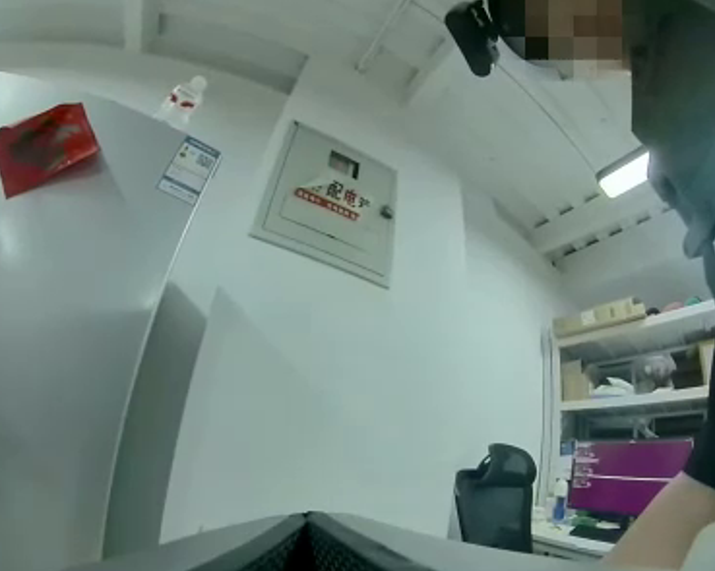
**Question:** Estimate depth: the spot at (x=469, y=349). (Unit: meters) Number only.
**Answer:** 1.445

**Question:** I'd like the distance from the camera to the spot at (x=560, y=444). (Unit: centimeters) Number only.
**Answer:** 150.0

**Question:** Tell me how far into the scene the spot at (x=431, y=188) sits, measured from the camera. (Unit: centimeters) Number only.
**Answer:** 137.4

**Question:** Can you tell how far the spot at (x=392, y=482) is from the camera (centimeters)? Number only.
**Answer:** 73.6

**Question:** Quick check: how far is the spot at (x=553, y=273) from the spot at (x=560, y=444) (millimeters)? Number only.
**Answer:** 1508

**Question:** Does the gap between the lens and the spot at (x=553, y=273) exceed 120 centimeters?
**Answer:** Yes.

